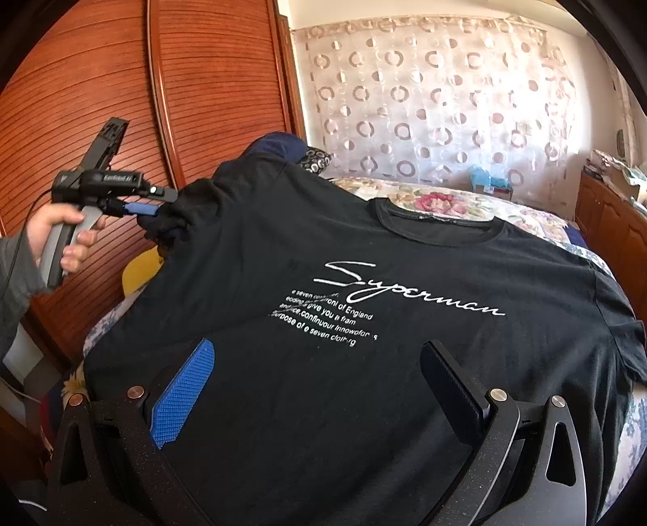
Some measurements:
lens-to-spot at [167, 242] distance:
11.3 in
the spot at [496, 205] depth estimate:
39.4 in
direct distance the spot at [496, 205]–the spot at [445, 200]:
11.5 in
the spot at [455, 440] vs the spot at [496, 214] closest:
The spot at [455, 440]
the spot at [445, 200] z distance from camera:
42.5 in
